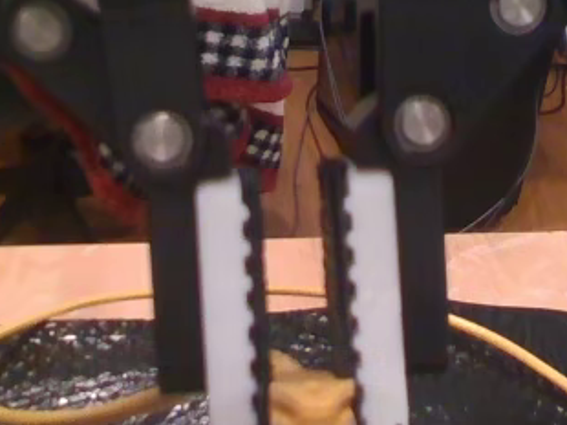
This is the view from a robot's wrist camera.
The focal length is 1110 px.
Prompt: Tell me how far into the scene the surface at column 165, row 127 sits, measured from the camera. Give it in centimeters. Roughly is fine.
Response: 13 cm

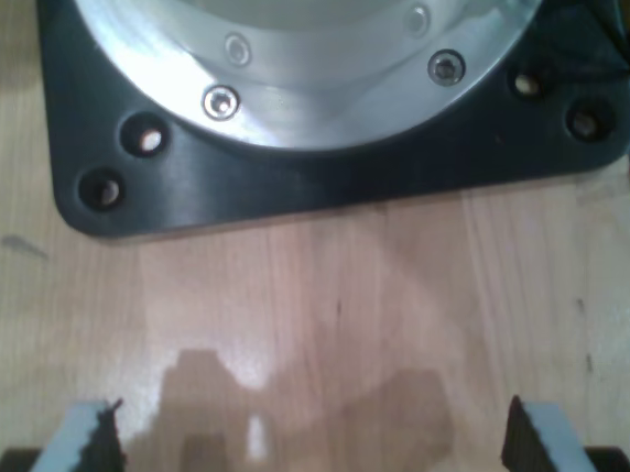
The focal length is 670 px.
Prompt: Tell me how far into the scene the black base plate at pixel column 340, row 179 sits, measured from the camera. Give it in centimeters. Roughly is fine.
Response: 17 cm

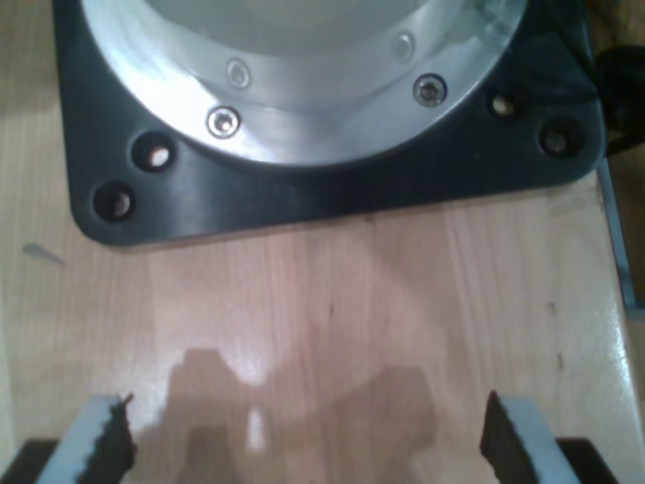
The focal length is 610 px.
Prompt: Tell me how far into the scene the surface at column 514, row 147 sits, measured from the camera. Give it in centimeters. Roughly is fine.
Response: 17 cm

